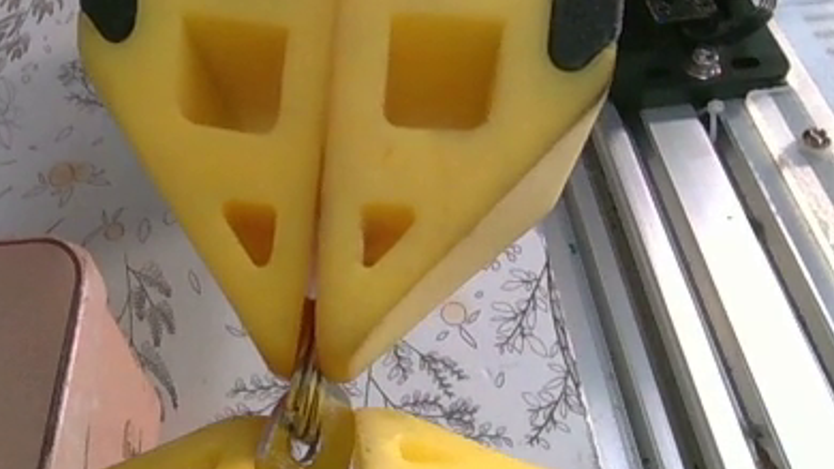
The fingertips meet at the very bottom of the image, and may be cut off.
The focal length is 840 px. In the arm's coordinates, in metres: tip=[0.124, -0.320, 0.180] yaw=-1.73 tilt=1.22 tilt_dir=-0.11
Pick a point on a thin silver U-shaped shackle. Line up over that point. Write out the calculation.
Thin silver U-shaped shackle: at (302, 395)
Going straight down, the gripper lands at: (314, 456)
Offset right in the picture ≈ 0.001 m
Offset up in the picture ≈ -0.001 m
Picture right, in the arm's axes = (cos(yaw), sin(yaw)) = (cos(-1.73), sin(-1.73)) = (-0.159, -0.987)
Picture up, in the arm's axes = (-sin(yaw), cos(yaw)) = (0.987, -0.159)
Move = offset right × picture right + offset up × picture up = 0.001 × (-0.159, -0.987) + (-0.001) × (0.987, -0.159) = (-0.001, -0.001) m
Target = tip + move = (0.124, -0.320) + (-0.001, -0.001) = (0.123, -0.321) m
Length of the move = √((-0.001)² + (-0.001)²) = 0.001 m
Already lined up (within 0.02 m)? 0.001 < 0.02, so yes
